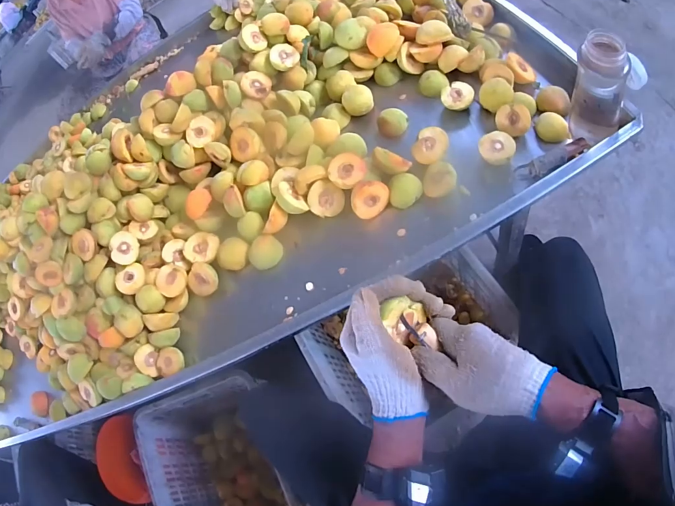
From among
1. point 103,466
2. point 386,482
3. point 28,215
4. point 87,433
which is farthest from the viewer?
point 87,433

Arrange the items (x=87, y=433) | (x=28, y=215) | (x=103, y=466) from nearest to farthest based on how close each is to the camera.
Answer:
(x=28, y=215) < (x=103, y=466) < (x=87, y=433)

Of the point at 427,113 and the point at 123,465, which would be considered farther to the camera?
the point at 123,465

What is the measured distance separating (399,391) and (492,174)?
421 mm

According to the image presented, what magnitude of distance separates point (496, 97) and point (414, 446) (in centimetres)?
58.1

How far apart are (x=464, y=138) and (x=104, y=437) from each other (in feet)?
3.912

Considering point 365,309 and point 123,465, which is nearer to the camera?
point 365,309

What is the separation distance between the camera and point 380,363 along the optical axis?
0.358m

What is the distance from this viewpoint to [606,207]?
948 millimetres

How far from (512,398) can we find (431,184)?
391 millimetres

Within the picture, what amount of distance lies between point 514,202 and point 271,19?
2.009 feet

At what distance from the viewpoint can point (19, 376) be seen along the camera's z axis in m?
0.876

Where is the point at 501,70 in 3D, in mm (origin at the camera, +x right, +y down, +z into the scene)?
(310, -338, 654)

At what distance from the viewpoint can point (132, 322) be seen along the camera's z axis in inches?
26.65

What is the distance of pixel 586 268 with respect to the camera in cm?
44.6

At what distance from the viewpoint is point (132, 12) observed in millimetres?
1223

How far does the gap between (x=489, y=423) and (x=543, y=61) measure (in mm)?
665

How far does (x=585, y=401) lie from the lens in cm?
30.5

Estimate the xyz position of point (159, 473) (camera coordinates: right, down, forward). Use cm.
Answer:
(-42.1, 53.8, 79.3)

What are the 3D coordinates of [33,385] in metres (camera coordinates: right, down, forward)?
(-0.841, 0.393, 0.839)

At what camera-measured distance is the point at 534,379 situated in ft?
1.065

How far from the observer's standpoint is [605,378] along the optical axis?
405 millimetres
